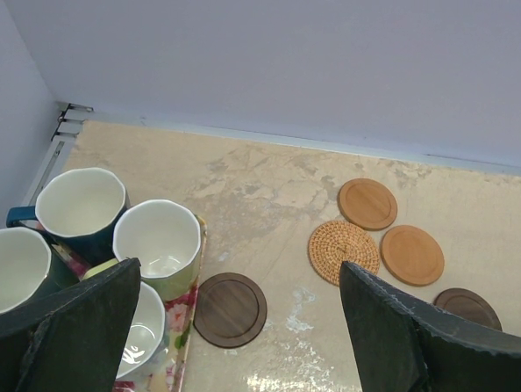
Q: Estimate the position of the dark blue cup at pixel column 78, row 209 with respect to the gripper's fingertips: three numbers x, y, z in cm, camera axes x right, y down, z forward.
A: (-18.4, -2.8, 21.6)
